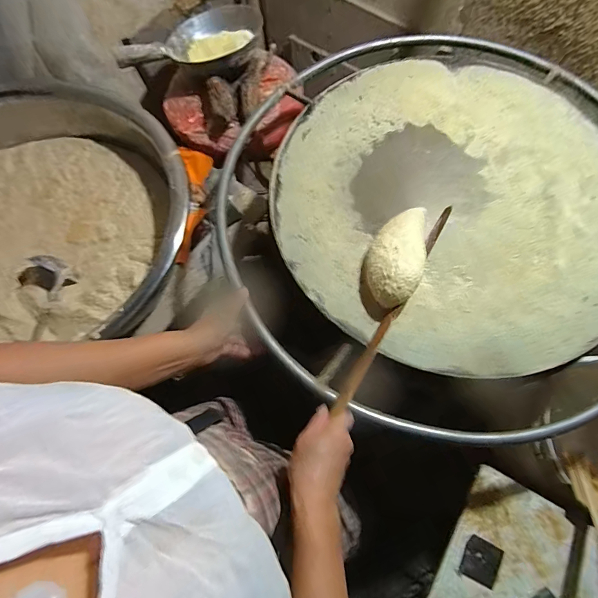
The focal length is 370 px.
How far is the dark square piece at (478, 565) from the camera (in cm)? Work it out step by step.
Opposite edges: (463, 551), (499, 570)
Real span ~ 6.7 cm
Apparent span = sqrt((499 - 463)**2 + (570 - 551)**2) = 41 px
Depth = focal length * real span / apparent span = 370 * 6.7 / 41 = 60.5 cm
